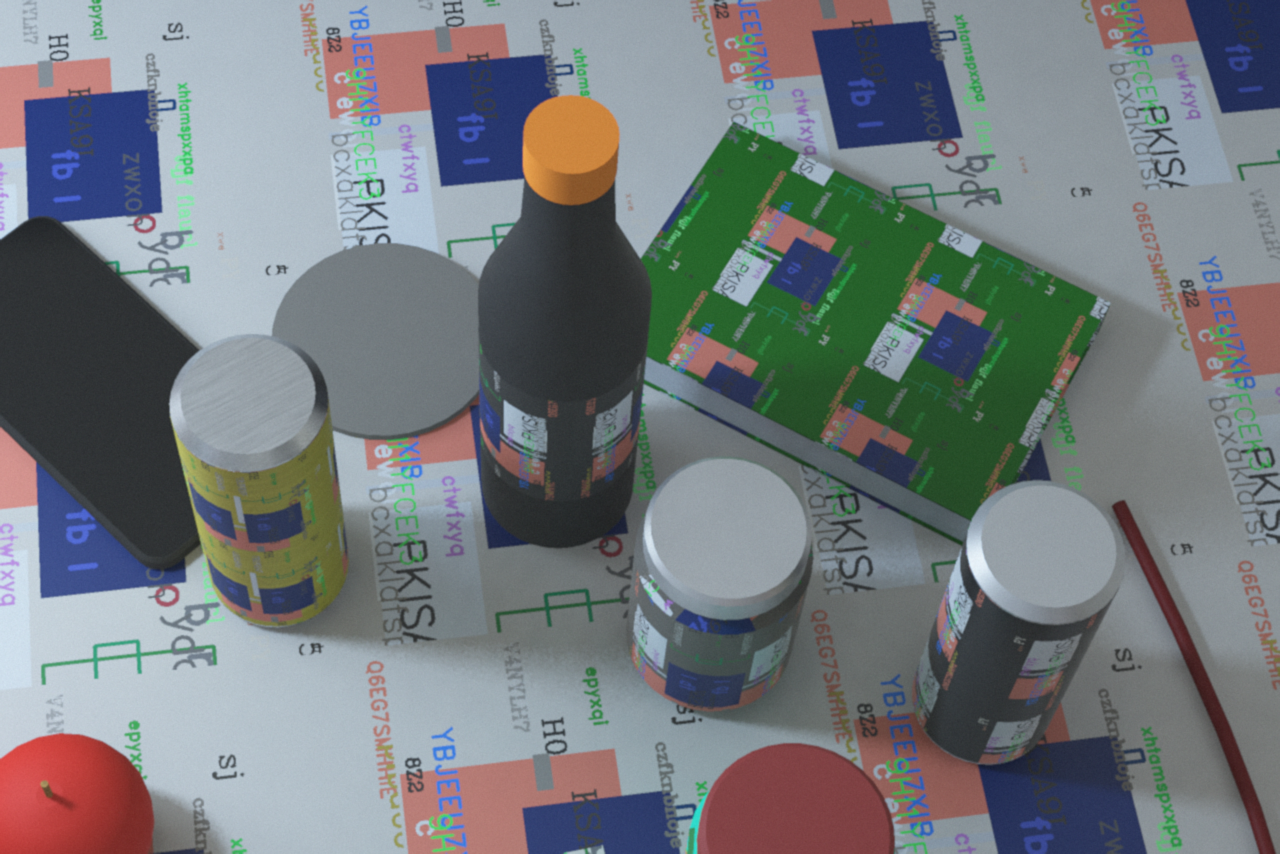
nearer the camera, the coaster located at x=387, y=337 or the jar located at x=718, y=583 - the jar
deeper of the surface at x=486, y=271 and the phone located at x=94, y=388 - the phone located at x=94, y=388
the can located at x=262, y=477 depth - 818 millimeters
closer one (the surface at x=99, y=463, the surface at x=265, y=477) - the surface at x=265, y=477
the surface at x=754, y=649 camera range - 869 millimeters
